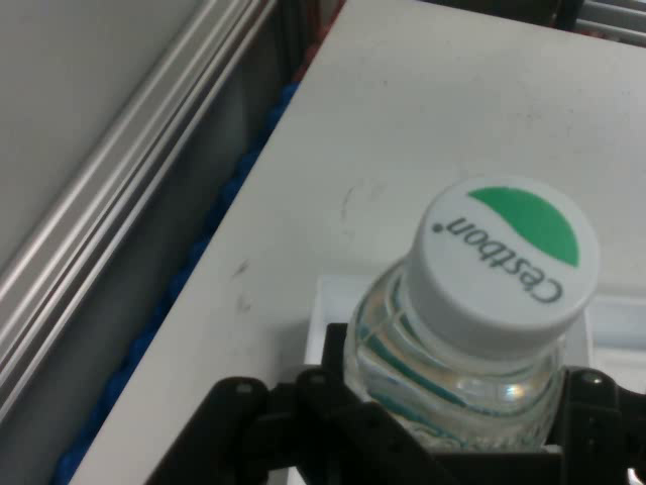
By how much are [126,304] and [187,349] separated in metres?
0.153

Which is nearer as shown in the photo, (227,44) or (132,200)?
(132,200)

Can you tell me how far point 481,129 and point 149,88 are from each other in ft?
1.186

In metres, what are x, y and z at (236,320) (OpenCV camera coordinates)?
(-0.077, 0.070, 0.537)

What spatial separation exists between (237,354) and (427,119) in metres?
0.314

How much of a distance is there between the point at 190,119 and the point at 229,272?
0.695 ft

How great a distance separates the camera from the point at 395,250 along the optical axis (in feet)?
1.849

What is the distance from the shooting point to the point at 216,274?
1.849 feet

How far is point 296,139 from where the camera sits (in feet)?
2.100

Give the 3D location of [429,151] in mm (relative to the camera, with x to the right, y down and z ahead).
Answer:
(108, -92, 622)

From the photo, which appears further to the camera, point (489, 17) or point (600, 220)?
point (489, 17)

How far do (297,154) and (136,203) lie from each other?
0.170 meters

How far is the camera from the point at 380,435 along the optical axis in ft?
0.334

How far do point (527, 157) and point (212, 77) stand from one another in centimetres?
36.3

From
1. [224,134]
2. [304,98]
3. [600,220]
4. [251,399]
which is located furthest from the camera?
[224,134]

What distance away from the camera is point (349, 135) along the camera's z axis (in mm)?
638

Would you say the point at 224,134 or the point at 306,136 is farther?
the point at 224,134

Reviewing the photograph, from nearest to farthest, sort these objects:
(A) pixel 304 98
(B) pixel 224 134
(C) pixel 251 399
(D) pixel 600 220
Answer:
(C) pixel 251 399 → (D) pixel 600 220 → (A) pixel 304 98 → (B) pixel 224 134

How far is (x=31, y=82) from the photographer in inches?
21.06

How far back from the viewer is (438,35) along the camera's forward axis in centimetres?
70.1

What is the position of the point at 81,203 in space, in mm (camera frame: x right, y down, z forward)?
(-235, -37, 596)

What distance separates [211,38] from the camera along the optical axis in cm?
72.4

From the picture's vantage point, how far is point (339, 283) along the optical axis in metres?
0.495
